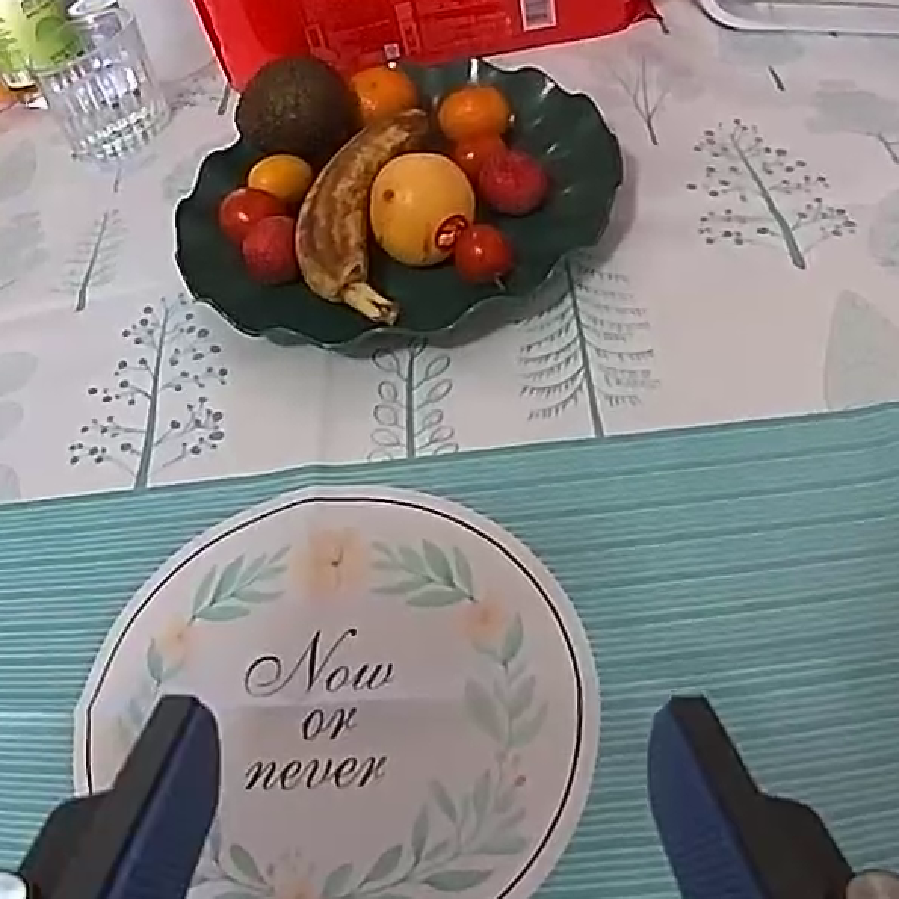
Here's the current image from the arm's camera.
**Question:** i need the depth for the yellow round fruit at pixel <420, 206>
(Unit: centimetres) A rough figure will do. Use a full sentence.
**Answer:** The camera is separated from the yellow round fruit at pixel <420, 206> by 42 centimetres.

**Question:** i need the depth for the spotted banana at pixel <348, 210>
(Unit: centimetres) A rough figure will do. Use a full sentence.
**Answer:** The camera is separated from the spotted banana at pixel <348, 210> by 44 centimetres.

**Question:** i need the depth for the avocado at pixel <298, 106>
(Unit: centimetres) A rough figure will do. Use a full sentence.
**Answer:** The camera is separated from the avocado at pixel <298, 106> by 48 centimetres.

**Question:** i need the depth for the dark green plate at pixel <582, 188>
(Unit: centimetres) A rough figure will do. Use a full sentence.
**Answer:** The camera is separated from the dark green plate at pixel <582, 188> by 46 centimetres.

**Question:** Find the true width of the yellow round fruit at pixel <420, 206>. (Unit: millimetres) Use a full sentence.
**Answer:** The width of the yellow round fruit at pixel <420, 206> is 50 millimetres.

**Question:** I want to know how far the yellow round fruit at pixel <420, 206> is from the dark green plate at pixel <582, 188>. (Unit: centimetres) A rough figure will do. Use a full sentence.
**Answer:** Measured point to point, the yellow round fruit at pixel <420, 206> and the dark green plate at pixel <582, 188> are 9 centimetres apart.

